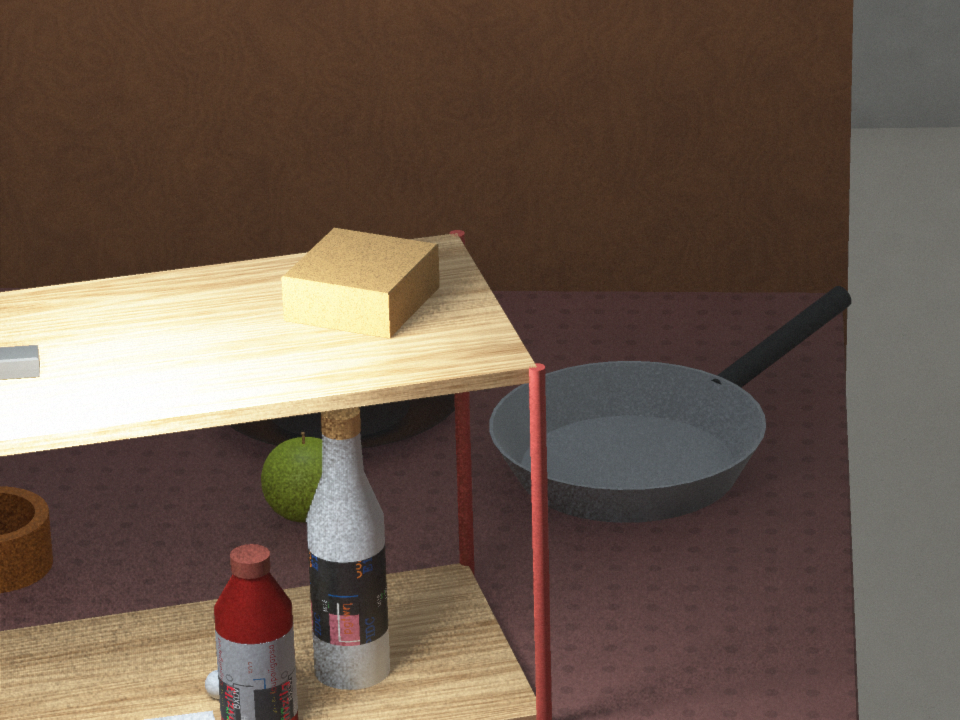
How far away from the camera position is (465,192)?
3.893 metres

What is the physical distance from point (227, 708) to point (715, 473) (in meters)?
0.527

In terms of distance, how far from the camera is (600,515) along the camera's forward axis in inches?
130.80

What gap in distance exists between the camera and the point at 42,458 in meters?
3.457

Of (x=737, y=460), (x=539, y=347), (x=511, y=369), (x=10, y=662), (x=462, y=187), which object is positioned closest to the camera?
(x=511, y=369)

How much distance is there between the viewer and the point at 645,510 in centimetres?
331.2

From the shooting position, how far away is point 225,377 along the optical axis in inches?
114.05

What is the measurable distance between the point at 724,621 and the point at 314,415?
0.507m

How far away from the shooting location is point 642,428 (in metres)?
3.470

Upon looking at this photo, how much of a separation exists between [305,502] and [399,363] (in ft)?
1.377

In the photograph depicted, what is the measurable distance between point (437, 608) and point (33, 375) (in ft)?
1.478

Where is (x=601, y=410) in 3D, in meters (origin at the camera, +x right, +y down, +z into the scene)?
(0.108, 0.045, 3.492)

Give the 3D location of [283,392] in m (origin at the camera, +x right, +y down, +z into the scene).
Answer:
(-0.144, 0.024, 2.873)

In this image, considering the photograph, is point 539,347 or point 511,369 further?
point 539,347

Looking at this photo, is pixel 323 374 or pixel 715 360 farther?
pixel 715 360

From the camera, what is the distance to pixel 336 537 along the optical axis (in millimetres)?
3012

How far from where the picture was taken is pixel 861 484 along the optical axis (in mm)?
5284
